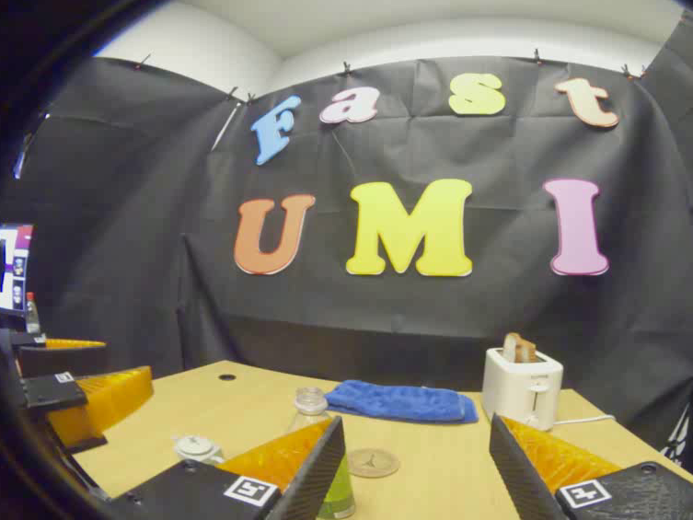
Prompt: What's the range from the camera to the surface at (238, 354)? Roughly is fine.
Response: Looks like 1.00 meters.

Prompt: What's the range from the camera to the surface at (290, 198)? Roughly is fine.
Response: Looks like 1.05 meters.

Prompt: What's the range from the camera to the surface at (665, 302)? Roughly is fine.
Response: Looks like 0.41 meters.

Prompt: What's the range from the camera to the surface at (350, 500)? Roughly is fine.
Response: Looks like 0.22 meters.

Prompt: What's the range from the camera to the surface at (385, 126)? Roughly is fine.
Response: Looks like 0.95 meters.

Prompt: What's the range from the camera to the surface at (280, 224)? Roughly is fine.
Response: Looks like 1.04 meters.

